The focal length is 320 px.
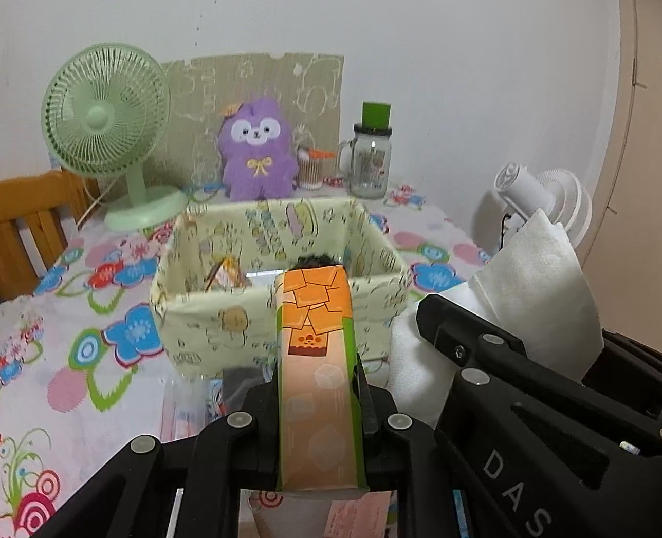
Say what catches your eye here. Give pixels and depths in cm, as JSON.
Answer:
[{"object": "fabric storage box", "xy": [230, 325], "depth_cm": 21.2}, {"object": "floral tablecloth", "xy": [55, 330], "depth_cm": 26.7}, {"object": "white fan", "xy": [544, 197], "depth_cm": 65.4}, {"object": "orange-and-green packet", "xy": [318, 371], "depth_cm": 8.2}, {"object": "white paper towel wad", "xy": [538, 289], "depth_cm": 9.0}, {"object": "dark grey cloth", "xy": [238, 379], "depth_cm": 22.3}]

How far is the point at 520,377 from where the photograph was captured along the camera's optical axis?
0.218 feet

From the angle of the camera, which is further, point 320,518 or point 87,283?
point 87,283

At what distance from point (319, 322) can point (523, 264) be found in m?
0.075

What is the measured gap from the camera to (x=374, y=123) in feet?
1.724

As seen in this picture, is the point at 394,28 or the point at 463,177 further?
the point at 463,177

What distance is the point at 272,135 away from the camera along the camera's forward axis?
535 mm

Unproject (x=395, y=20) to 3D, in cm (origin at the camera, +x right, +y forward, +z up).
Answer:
(14.8, 52.2, 54.2)

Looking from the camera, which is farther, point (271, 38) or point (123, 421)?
point (271, 38)

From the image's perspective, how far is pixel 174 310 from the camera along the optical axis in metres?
0.192

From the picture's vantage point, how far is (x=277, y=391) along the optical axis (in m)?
0.088

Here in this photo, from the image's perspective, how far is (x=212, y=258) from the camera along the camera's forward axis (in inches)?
13.38

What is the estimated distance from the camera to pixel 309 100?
59.9cm

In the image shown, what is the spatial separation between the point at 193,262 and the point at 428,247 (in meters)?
0.331

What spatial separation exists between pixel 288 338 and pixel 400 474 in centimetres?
4.9

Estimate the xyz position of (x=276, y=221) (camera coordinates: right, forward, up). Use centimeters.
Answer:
(-5.8, 33.7, 5.1)

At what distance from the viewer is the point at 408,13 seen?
516mm
